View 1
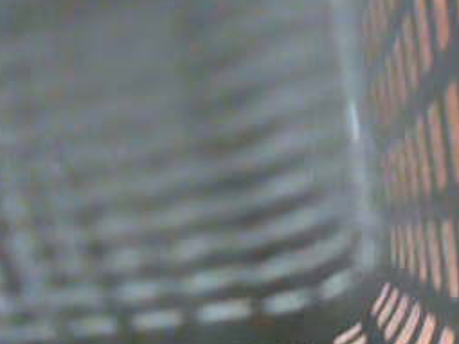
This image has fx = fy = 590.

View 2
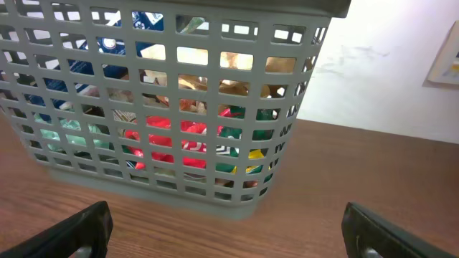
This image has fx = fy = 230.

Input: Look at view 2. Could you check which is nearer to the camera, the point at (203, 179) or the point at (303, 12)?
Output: the point at (303, 12)
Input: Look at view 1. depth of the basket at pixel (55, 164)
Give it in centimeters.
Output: about 35.1 centimetres
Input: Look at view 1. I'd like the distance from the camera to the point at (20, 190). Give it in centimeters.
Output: about 35.4 centimetres
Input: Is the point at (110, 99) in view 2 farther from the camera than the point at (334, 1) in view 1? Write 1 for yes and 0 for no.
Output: 0
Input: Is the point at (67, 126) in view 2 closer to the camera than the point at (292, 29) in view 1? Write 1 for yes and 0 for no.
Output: 1
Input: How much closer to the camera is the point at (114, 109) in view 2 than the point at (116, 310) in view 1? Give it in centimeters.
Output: 11.1 centimetres
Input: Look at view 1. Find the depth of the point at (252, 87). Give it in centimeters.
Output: about 33.1 centimetres
